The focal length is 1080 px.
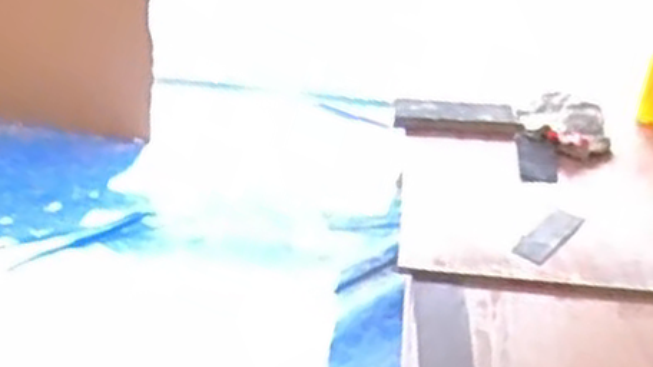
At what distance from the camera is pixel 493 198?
1.420m

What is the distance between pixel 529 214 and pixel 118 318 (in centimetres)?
100.5

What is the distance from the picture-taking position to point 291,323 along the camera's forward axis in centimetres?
210.9

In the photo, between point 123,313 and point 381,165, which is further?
point 381,165

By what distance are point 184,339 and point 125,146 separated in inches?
24.17

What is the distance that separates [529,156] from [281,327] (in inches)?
30.06

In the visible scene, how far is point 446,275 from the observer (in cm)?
130.0

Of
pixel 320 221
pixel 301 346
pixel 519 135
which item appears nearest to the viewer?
pixel 519 135

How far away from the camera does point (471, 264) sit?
4.308ft

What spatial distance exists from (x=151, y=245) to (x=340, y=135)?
0.641 metres

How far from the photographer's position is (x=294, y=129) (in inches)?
105.03

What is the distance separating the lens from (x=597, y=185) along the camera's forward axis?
1.462m

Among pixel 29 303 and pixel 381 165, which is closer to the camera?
pixel 29 303

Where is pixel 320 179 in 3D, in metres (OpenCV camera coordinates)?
(-0.015, -0.008, 2.529)

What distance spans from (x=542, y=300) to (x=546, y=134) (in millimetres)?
322

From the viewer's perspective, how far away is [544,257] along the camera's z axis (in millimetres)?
1327

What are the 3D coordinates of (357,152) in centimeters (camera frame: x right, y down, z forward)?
(7.4, -7.5, 263.5)

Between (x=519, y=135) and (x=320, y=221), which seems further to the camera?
(x=320, y=221)

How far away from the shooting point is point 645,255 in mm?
1330

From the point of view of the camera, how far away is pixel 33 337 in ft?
6.808

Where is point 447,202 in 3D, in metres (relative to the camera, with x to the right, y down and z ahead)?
(0.154, 0.024, 1.399)

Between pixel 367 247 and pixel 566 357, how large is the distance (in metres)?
1.158

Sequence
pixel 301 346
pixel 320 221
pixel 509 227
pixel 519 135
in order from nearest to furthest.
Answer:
pixel 509 227, pixel 519 135, pixel 301 346, pixel 320 221
